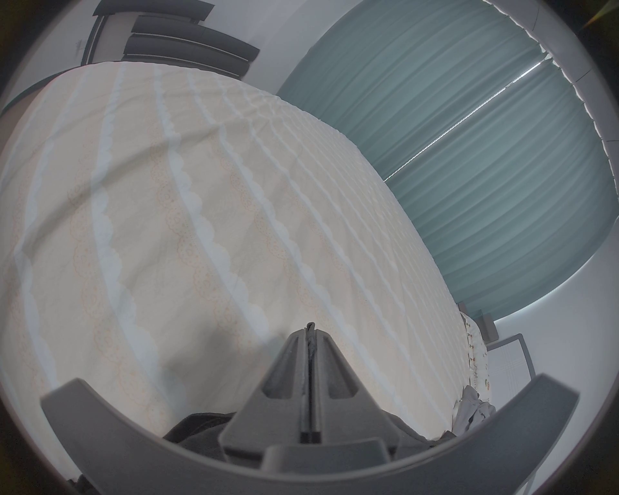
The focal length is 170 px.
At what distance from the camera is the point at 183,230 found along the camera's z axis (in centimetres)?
11.5

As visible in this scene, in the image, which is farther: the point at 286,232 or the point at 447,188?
the point at 447,188

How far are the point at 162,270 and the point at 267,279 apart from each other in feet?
0.279

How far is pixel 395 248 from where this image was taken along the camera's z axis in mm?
436

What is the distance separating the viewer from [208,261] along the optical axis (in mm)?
119

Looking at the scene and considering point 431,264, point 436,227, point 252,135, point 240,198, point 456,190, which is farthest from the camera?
point 436,227

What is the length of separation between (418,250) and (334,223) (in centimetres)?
61.4

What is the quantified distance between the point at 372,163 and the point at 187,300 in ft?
5.131

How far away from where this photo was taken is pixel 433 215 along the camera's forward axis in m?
1.152

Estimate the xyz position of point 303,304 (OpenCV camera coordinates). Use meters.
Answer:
(-0.006, 0.056, 0.158)

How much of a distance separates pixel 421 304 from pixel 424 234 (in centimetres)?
111.9

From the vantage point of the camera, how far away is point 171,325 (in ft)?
0.269

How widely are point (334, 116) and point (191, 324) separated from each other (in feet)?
5.994

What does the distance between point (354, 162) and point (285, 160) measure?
1.645 ft

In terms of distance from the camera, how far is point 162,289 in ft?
0.287

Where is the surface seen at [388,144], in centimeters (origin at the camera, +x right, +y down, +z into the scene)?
(65.5, -84.9, 117.1)

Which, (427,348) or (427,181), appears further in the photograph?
(427,181)

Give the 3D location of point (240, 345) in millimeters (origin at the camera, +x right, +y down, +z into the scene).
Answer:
(-49, 70, 104)

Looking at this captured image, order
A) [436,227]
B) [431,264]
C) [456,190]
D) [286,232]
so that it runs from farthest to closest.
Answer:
[436,227]
[456,190]
[431,264]
[286,232]

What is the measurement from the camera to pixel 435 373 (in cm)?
27.8

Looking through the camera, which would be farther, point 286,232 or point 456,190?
point 456,190

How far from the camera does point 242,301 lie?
0.401ft

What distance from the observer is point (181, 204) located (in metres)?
0.121
